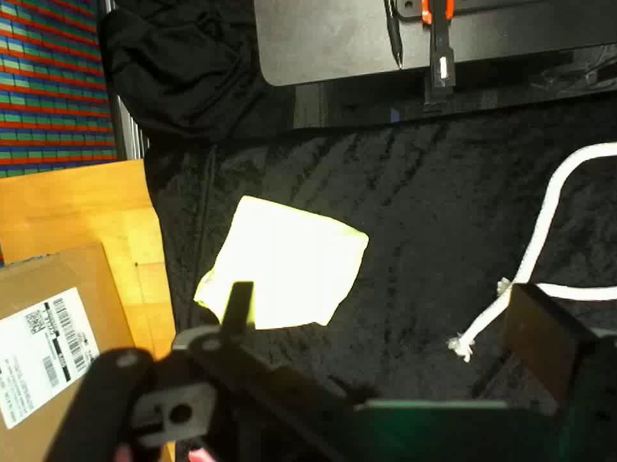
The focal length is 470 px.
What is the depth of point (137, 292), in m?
0.67
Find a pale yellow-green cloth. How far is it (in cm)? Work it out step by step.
Pixel: (290, 251)
Endpoints: (221, 250), (347, 293)
Size in pixels = √((347 - 221)² + (293 - 250)²) = 133 px
Actual size ≈ 17.0 cm
Depth = focal length × actual size / size in pixels = 470 × 17.0 / 133 = 60.1 cm
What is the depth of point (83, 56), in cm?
134.0
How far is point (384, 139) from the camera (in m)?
0.56
